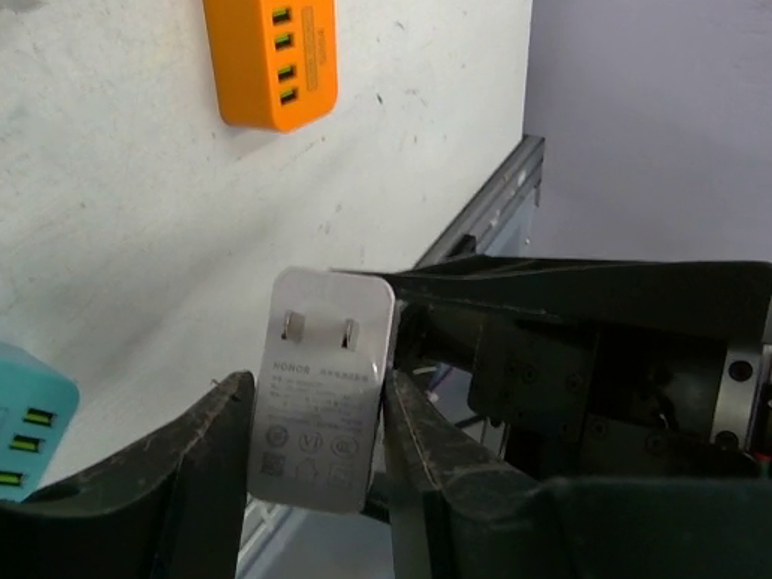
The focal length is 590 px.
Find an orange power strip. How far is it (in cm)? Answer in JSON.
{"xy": [268, 2], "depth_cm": 22.4}
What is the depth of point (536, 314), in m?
0.17
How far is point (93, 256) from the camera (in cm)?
22.9
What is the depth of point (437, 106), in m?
0.44
